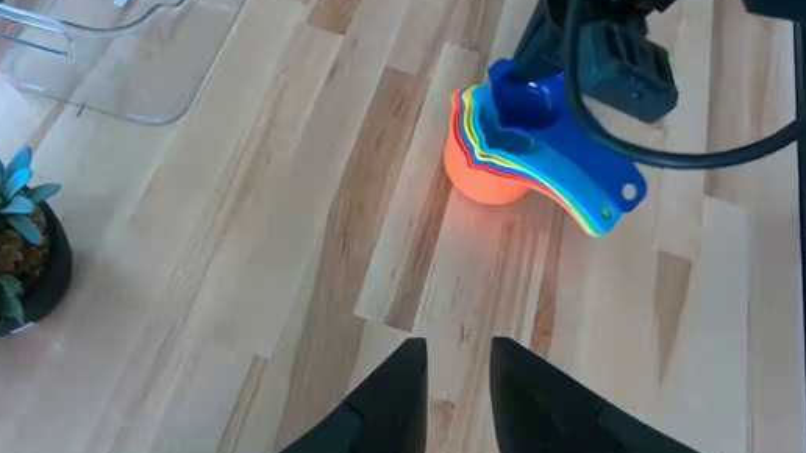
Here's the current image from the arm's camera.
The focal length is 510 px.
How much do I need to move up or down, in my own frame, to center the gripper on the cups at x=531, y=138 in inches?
Up: 1.0 inches

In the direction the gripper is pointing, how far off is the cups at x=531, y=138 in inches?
~10.6 inches

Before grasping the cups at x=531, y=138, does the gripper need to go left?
No

